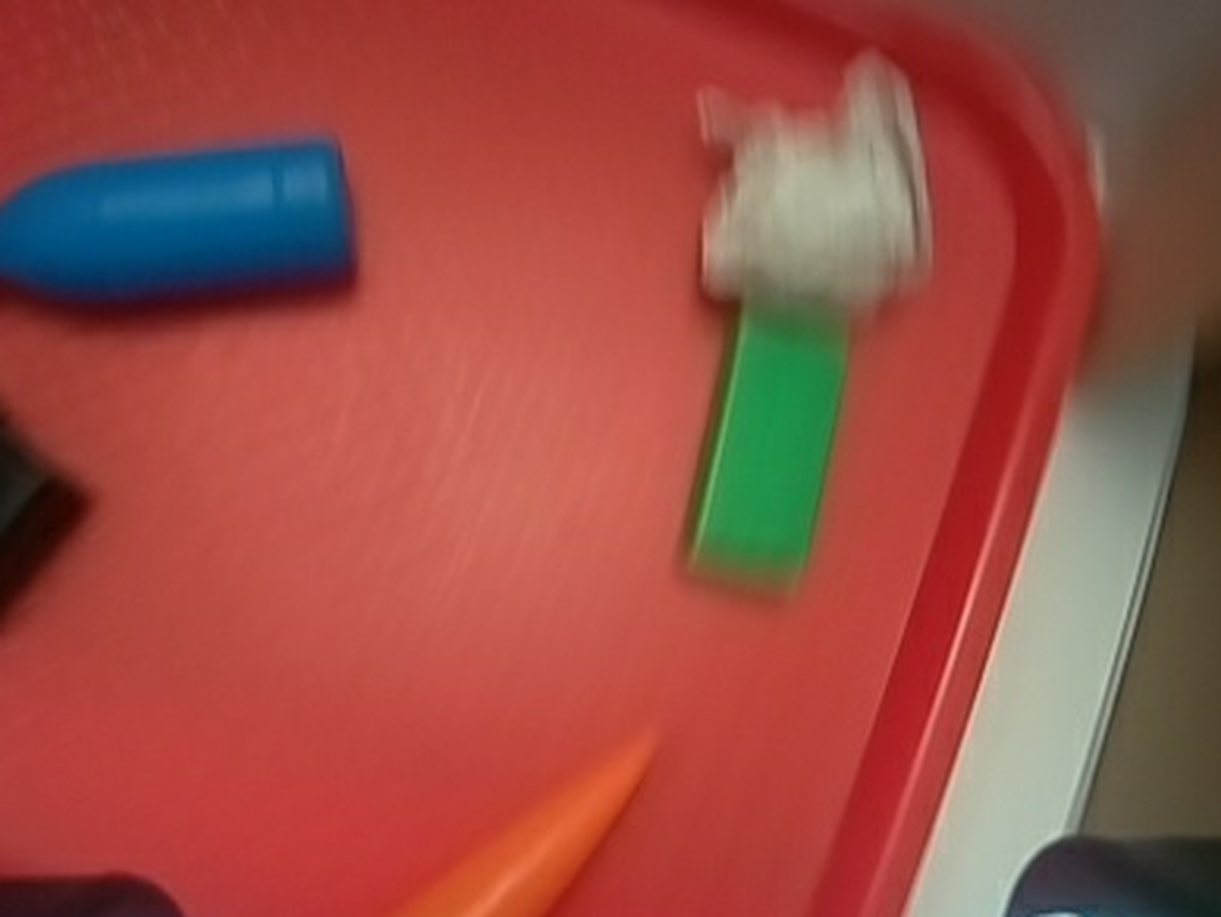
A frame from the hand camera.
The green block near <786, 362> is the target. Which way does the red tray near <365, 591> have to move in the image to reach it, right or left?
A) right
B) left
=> A
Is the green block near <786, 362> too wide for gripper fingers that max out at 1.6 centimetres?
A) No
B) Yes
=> B
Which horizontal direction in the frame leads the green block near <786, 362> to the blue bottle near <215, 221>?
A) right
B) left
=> B
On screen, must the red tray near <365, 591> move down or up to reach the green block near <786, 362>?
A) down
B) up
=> B
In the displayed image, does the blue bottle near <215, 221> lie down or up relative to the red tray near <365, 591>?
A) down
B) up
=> B
